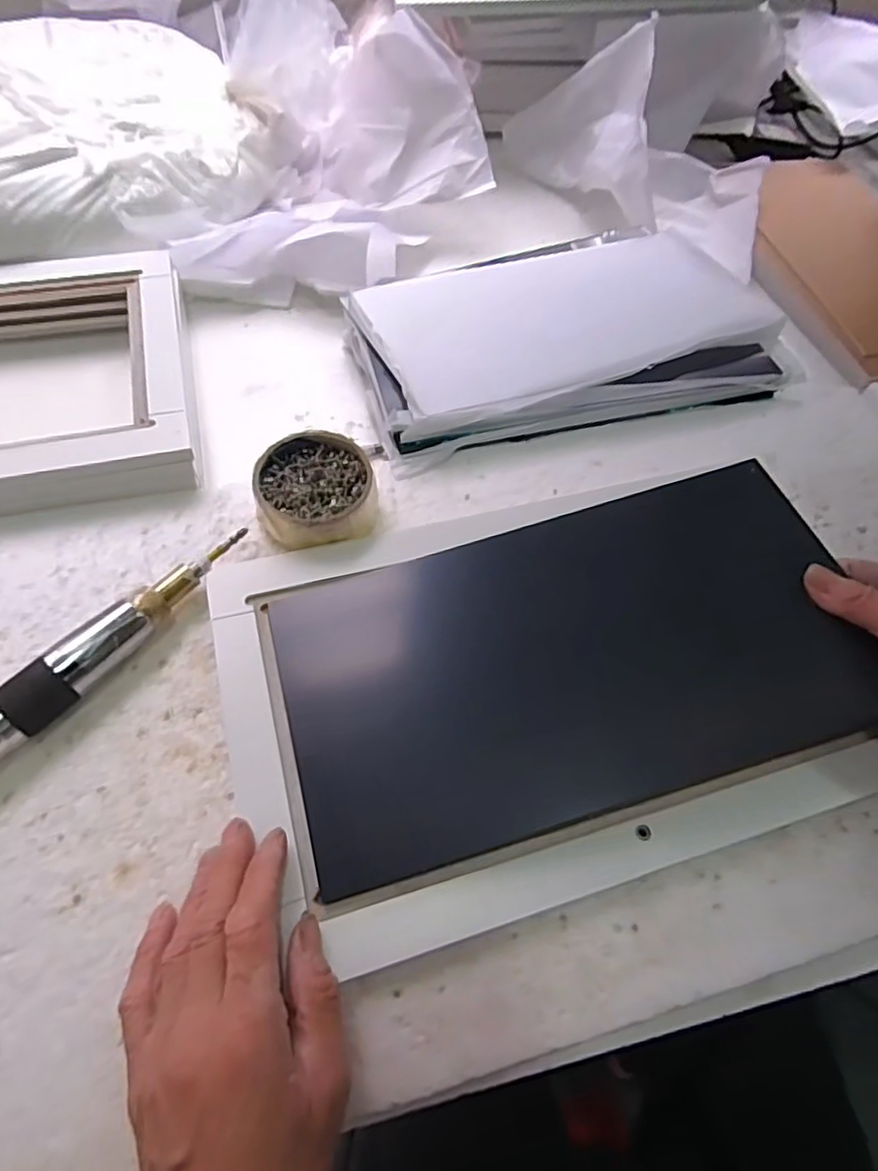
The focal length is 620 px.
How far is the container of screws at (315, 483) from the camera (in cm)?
44.9
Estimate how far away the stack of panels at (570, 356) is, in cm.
57.4
